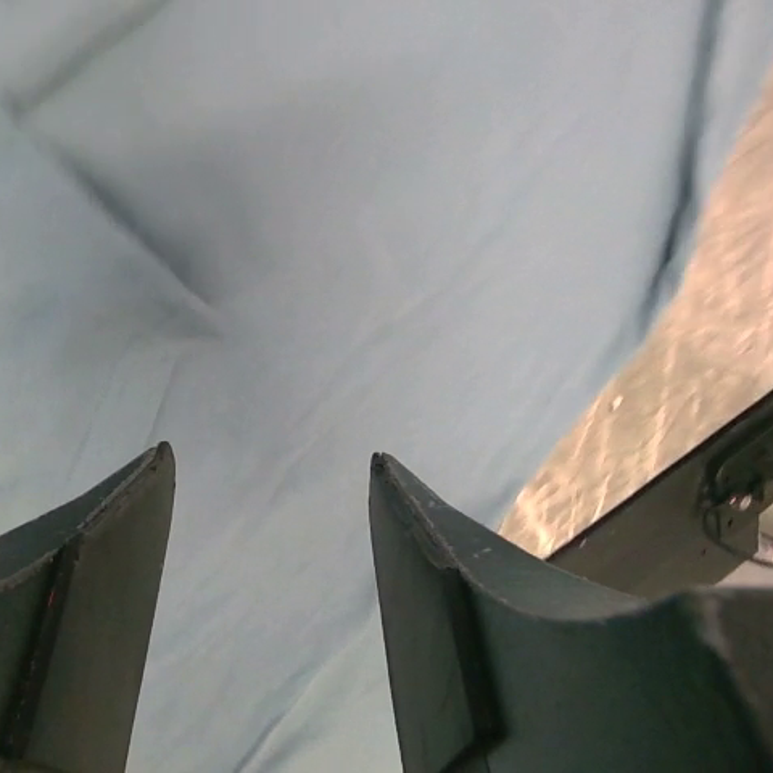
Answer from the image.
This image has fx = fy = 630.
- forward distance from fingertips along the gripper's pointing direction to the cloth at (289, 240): 13.8 centimetres
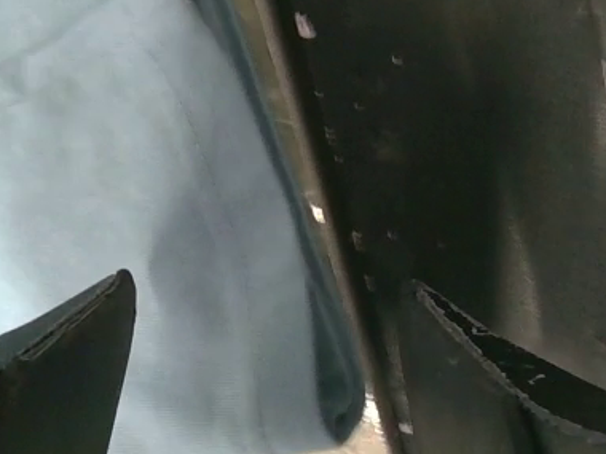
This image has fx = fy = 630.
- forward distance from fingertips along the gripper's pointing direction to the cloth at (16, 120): 4.6 centimetres
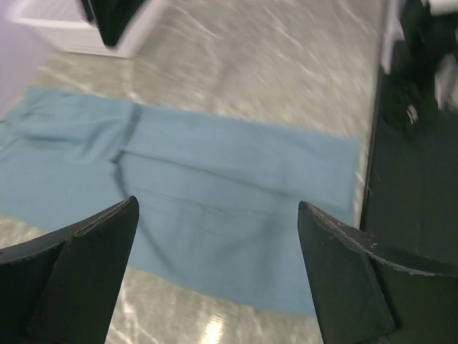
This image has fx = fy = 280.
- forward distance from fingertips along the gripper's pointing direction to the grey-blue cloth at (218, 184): 17.7 centimetres
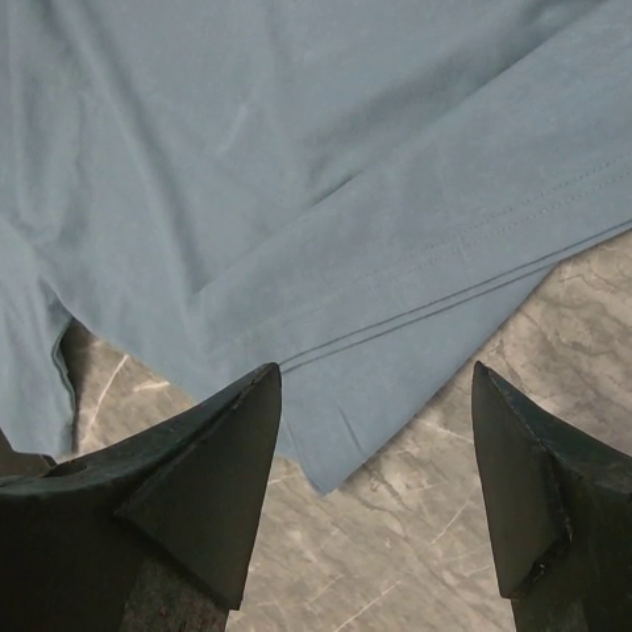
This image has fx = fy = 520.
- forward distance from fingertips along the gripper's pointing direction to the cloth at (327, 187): 12.3 centimetres
